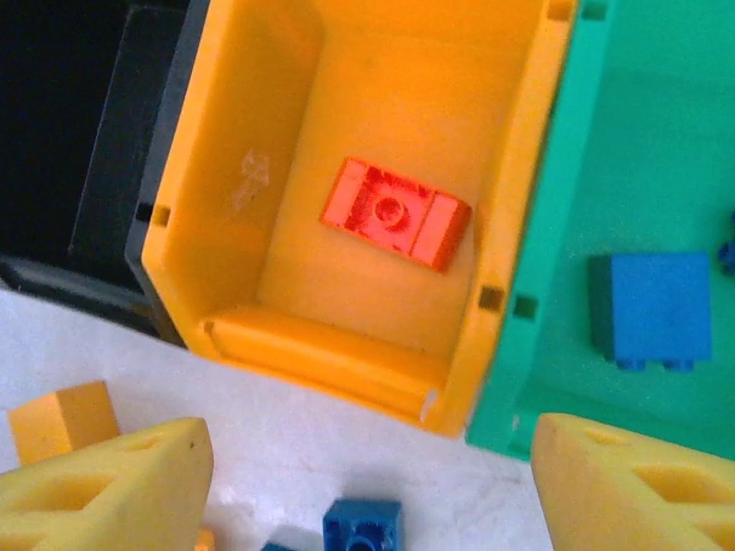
<question>If the gripper drifted off the blue brick at (651,306) and ended up over the orange-red brick at (395,212), which way did it drift, right or left?</question>
<answer>left</answer>
<question>If someone said the orange-red brick at (395,212) is to the right of the blue brick at (651,306) in this photo, would they be right?</question>
<answer>no</answer>
